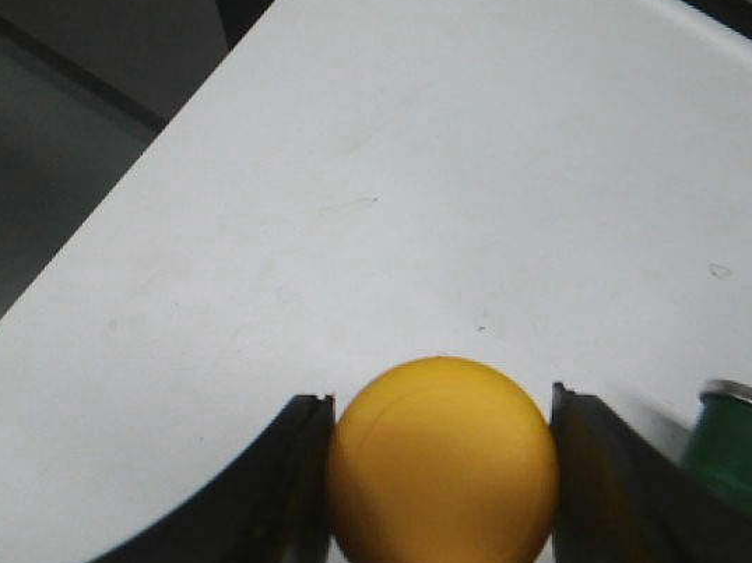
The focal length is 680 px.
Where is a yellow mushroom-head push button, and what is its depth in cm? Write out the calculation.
Pixel: (443, 457)
Endpoints: (327, 481), (557, 481)
Size in the image = 557 − 327 = 230 px
True size ≈ 3.8 cm
Distance = focal length × true size / size in the image = 680 × 3.8 / 230 = 11.2 cm
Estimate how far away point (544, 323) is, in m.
0.284
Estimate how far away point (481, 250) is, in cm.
29.1
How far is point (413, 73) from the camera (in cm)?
31.4
